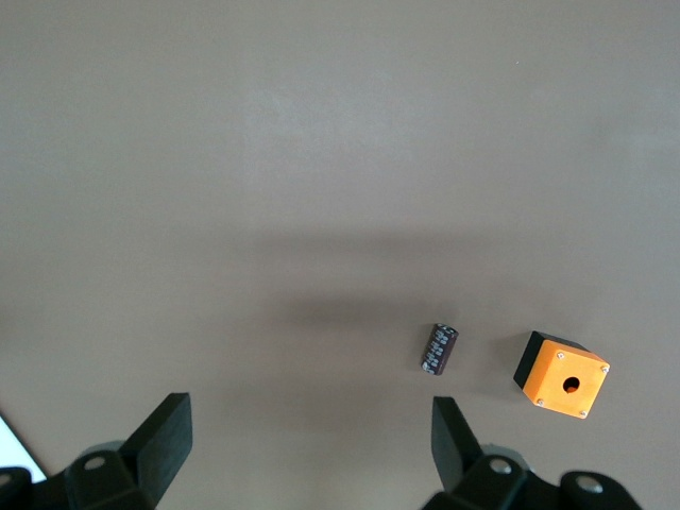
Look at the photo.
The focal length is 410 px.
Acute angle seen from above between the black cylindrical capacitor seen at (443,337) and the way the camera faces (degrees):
18
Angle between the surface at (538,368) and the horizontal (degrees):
88
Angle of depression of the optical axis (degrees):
79
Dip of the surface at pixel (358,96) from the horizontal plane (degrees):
0
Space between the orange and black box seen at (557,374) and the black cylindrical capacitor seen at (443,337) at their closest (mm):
97
